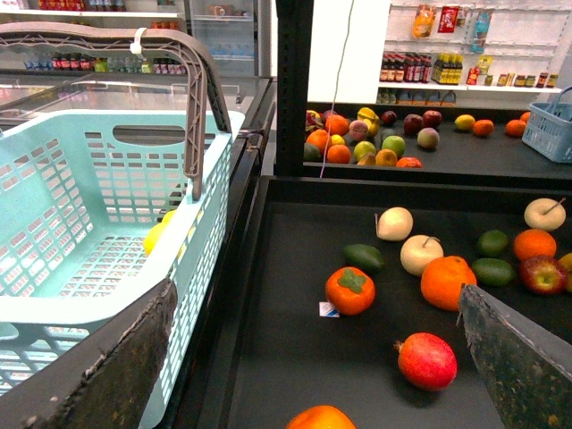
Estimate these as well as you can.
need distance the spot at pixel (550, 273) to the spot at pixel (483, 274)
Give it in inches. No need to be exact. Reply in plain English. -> 5 inches or so.
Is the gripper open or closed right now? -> It's open, with the two fingers spread apart.
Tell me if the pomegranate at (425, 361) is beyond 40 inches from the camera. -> no
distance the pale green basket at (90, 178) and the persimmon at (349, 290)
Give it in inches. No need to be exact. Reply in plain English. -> ~18 inches
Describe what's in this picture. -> A gripper's two fingers reach over a dark store display with scattered fruit and vegetables, with a pale green shopping basket on the left and shelves of bottles and packaged goods in the background.
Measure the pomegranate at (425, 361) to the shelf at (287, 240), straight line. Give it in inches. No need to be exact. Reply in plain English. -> Straight line: 16 inches.
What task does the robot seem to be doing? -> It looks like it's picking produce from the display and putting it in a shopping basket.
